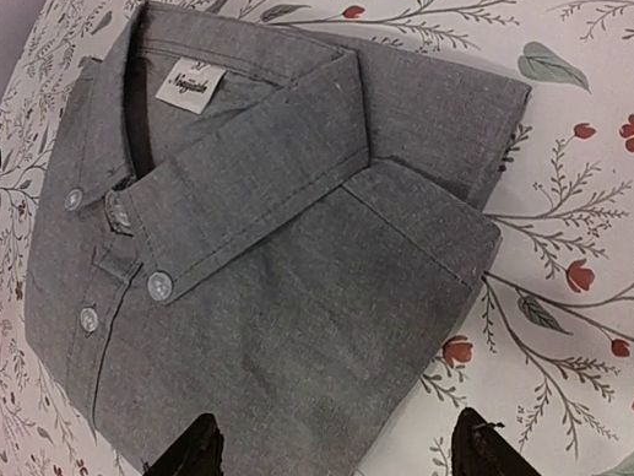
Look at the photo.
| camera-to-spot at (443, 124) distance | 14.6 cm |
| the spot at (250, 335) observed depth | 15.8 cm |
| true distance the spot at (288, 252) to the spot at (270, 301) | 2.0 cm |
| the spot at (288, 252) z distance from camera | 15.8 cm |
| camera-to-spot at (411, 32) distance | 17.1 cm |
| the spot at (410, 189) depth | 14.5 cm |
